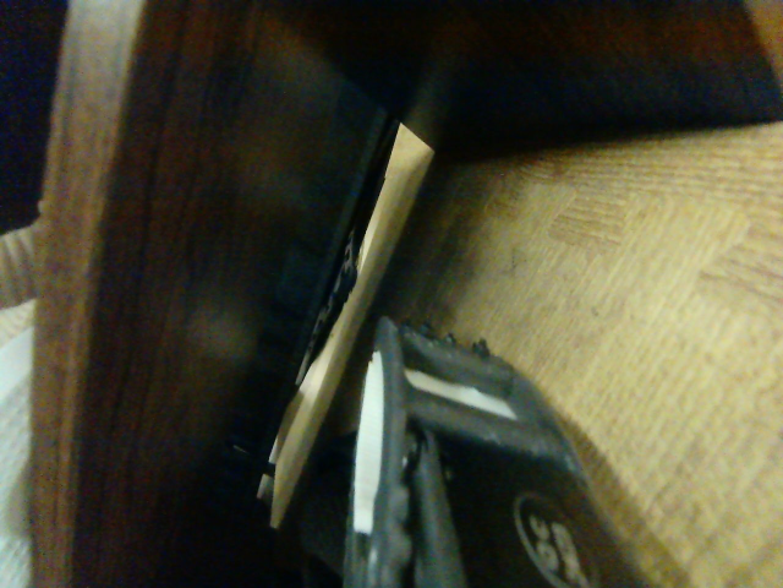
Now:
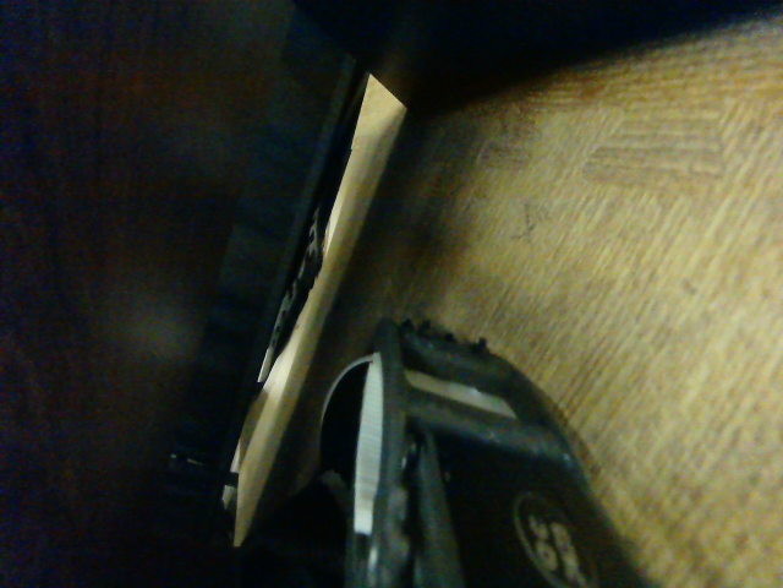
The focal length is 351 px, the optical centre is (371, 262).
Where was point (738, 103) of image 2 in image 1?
[636, 197]
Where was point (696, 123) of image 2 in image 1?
[613, 206]
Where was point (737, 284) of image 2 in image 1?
[617, 311]
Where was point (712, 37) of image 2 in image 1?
[630, 148]
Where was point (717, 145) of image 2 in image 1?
[621, 223]
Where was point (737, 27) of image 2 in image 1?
[644, 144]
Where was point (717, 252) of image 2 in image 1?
[610, 291]
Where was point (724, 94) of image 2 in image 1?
[630, 190]
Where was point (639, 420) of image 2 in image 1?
[561, 393]
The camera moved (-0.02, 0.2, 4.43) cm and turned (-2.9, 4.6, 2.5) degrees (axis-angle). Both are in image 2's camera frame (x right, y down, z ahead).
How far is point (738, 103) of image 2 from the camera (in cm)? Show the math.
Match in image 1: (636, 197)
Lens distortion: small
Without the rotation = (636, 197) rotated by (2.9, -4.6, -2.5) degrees = (594, 172)
Disparity in x = 594 - 738 = -144 px
Pixels from centre = 594 - 371 = 223 px
Depth = (focal length * move right - pixels from centre * move ahead) / disparity = (351 * (-0.02) - 223 * 4.43) / (-144) = (-7.02 - 987.89) / (-144) = -994.91 / (-144) = 6.9 cm
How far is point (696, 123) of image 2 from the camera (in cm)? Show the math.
Match in image 1: (613, 206)
Lens distortion: small
Without the rotation = (613, 206) rotated by (2.9, -4.6, -2.5) degrees = (573, 181)
Disparity in x = 573 - 696 = -123 px
Pixels from centre = 573 - 371 = 202 px
Depth = (focal length * move right - pixels from centre * move ahead) / disparity = (351 * (-0.02) - 202 * 4.43) / (-123) = (-7.02 - 894.86) / (-123) = -901.88 / (-123) = 7.3 cm
